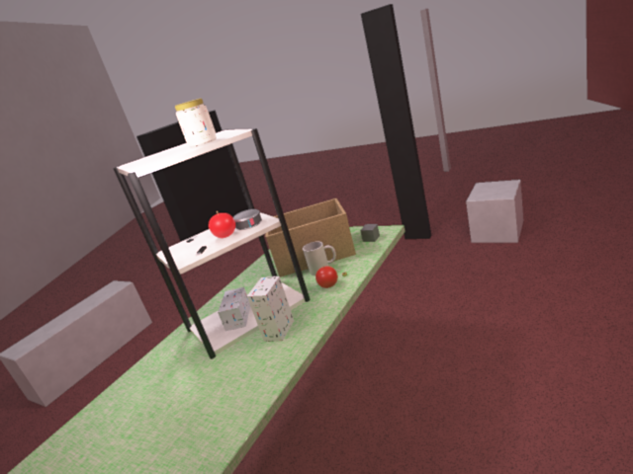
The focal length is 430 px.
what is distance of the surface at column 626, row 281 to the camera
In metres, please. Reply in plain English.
Somewhere near 2.1 m.

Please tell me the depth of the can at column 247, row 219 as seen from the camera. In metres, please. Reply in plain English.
It's roughly 1.3 m from the lens.

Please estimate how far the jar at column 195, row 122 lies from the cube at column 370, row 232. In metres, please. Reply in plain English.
0.8 m or so.

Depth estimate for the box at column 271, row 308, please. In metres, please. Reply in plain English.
Approximately 1.2 m.

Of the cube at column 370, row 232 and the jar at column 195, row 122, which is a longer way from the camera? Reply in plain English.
The cube is farther.

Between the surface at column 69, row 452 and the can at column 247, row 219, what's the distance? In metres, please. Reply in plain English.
Somewhere around 0.7 m.

